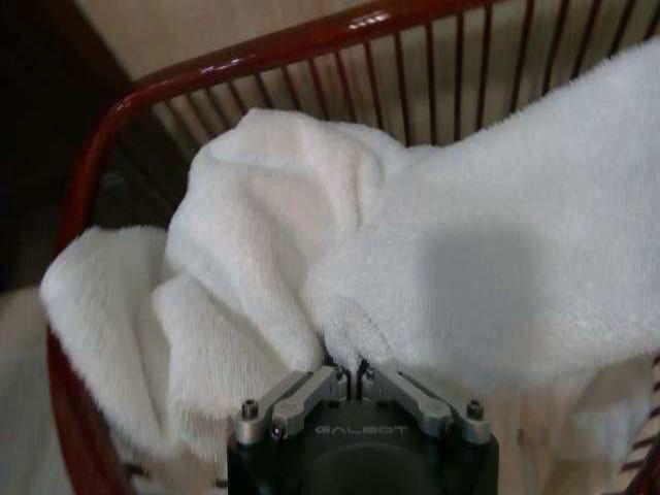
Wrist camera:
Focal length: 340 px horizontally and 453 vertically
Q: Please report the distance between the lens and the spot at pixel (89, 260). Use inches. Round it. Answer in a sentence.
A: Looking through the camera, the spot at pixel (89, 260) is about 7 inches away.
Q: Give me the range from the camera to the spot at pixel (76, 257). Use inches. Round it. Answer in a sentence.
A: The spot at pixel (76, 257) lies at roughly 7 inches from the camera.
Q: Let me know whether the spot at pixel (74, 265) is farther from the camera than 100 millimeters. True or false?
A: true
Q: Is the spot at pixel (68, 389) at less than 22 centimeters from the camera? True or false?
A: true
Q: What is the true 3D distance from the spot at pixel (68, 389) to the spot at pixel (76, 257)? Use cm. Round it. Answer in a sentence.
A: The distance from the spot at pixel (68, 389) to the spot at pixel (76, 257) is 5 centimeters.
